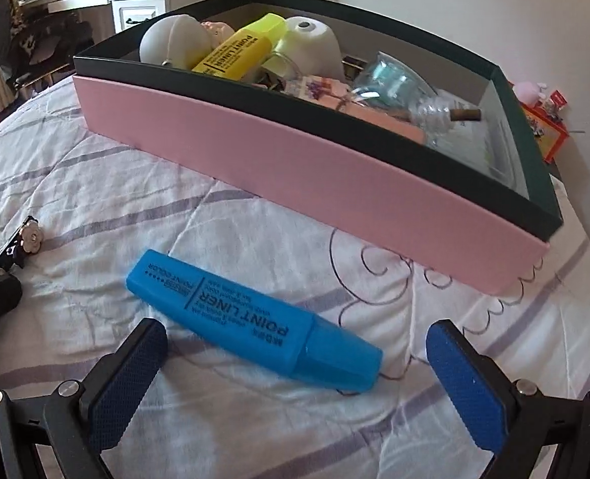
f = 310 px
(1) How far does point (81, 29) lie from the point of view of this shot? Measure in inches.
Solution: 43.0 inches.
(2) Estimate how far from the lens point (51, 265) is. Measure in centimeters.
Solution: I'd estimate 11.5 centimeters.
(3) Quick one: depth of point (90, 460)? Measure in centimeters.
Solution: Close to 4.1 centimeters.
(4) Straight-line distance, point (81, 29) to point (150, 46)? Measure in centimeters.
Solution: Roughly 176.3 centimeters.
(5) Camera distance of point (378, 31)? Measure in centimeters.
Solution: Estimated at 25.8 centimeters.
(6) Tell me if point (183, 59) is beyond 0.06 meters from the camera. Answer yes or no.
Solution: yes
